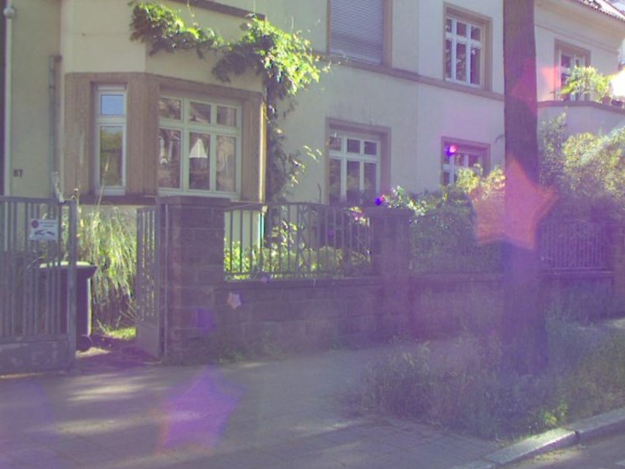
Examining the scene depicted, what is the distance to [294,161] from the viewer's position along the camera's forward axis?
1691cm

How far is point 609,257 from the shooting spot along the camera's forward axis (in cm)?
1621

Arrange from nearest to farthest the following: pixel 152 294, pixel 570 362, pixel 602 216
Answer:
pixel 570 362 < pixel 152 294 < pixel 602 216

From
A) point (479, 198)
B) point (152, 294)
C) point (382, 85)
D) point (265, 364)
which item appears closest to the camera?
point (265, 364)

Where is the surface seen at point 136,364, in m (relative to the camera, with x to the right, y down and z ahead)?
(-1.89, 1.34, 9.03)

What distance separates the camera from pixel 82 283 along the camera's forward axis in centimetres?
1045

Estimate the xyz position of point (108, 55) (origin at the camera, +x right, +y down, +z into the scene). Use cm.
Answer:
(-322, -271, 1331)

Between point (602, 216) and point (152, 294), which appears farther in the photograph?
point (602, 216)

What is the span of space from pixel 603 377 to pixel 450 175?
528 inches

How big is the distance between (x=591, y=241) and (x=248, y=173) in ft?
22.9

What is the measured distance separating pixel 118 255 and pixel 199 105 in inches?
191

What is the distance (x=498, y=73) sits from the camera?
22.2 meters

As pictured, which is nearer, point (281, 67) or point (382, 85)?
point (281, 67)

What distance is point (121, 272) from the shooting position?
1216 cm

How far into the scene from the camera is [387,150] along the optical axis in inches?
760

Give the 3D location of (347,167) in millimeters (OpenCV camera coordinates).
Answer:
(878, -1624, 21223)

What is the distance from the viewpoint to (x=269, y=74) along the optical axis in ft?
49.6

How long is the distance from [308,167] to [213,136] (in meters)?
3.42

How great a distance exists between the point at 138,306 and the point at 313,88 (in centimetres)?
859

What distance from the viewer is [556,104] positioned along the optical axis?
2326 centimetres

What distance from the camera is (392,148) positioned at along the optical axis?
1933cm

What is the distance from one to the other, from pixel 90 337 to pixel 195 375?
9.79 feet

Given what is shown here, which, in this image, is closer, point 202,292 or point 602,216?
point 202,292
